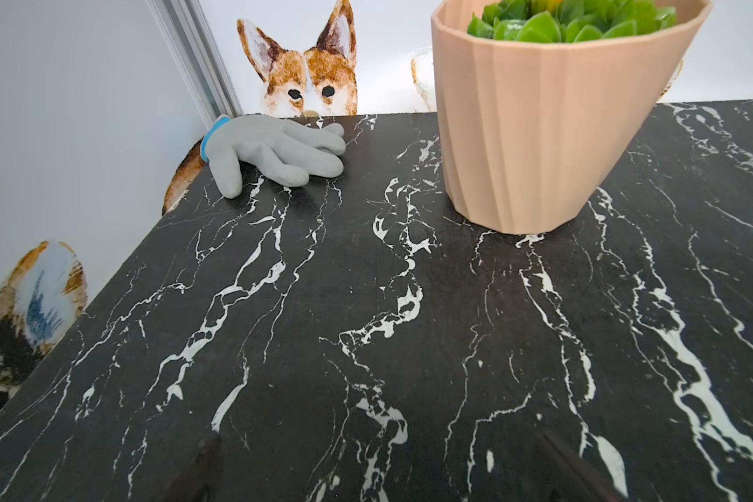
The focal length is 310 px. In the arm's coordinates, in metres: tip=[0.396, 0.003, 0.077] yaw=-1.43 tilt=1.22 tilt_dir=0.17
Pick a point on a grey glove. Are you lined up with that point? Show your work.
Grey glove: pixel (291, 151)
Spot straight below the gripper: (392, 491)
Gap right in the picture ≈ -0.087 m
Gap up in the picture ≈ 0.257 m
Picture right, in the arm's axes = (cos(yaw), sin(yaw)) = (cos(-1.43), sin(-1.43)) = (0.140, -0.990)
Picture up, in the arm's axes = (-sin(yaw), cos(yaw)) = (0.990, 0.140)
Move = gap right * picture right + gap up * picture up = -0.087 * (0.140, -0.990) + 0.257 * (0.990, 0.140) = (0.242, 0.122) m
Goal = tip + move = (0.396, 0.003) + (0.242, 0.122) = (0.638, 0.125) m
Length of the move = sqrt(0.242^2 + 0.122^2) = 0.271 m
Lined up (within 0.02 m)? 0.271 >= 0.02, so no
